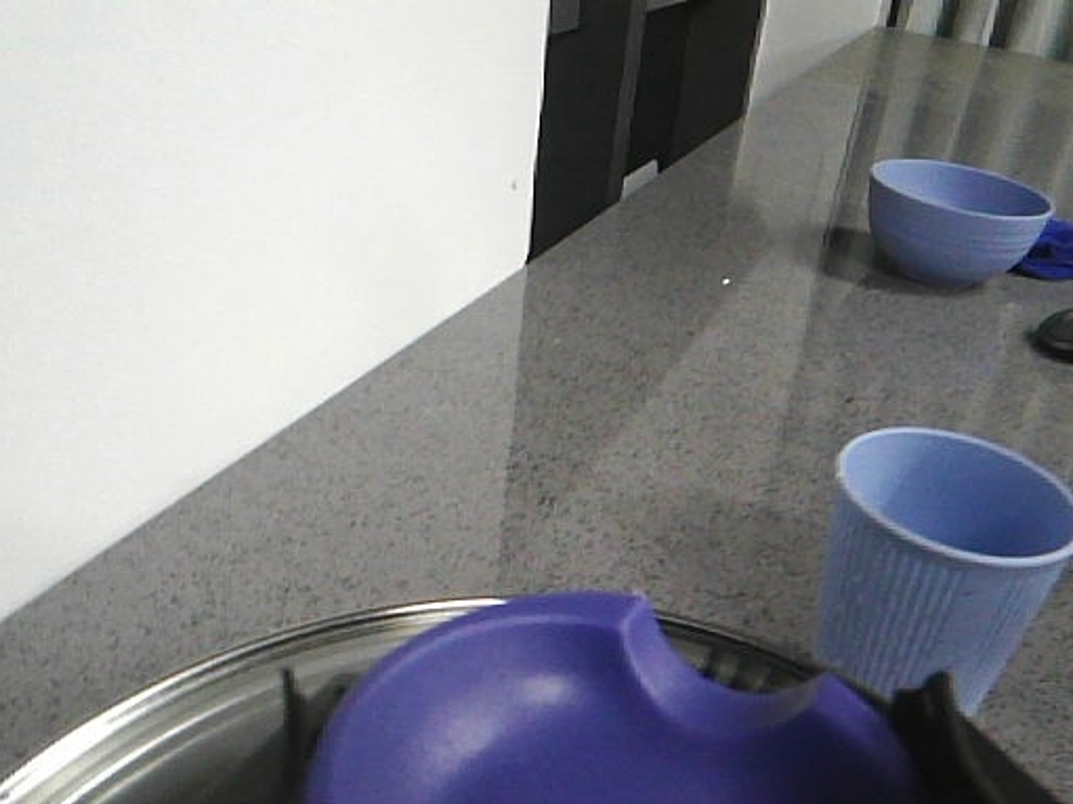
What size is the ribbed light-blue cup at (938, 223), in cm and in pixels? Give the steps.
Real span ≈ 13.1 cm
Edges: (870, 223), (1044, 223)
Span in the image = 1044 − 870 = 174 px
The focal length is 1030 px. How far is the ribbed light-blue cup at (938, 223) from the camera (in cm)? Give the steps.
Distance = focal length × real span / span in the image = 1030 × 13.1 / 174 = 77.5 cm
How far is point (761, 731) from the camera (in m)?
0.094
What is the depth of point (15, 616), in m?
0.375
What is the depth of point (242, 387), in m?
0.479
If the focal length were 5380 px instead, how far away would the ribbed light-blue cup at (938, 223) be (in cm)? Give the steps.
Distance = focal length × real span / span in the image = 5380 × 13.1 / 174 = 405.0 cm
